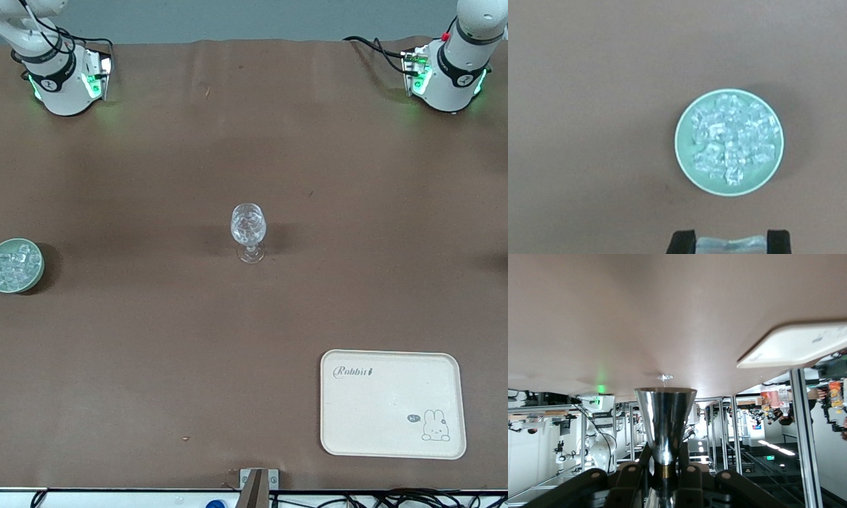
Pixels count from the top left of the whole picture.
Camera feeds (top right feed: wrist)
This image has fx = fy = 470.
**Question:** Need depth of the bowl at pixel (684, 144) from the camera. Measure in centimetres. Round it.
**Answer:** 60 centimetres

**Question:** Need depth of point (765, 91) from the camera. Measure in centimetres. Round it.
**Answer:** 61 centimetres

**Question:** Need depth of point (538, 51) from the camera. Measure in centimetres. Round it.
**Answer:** 65 centimetres

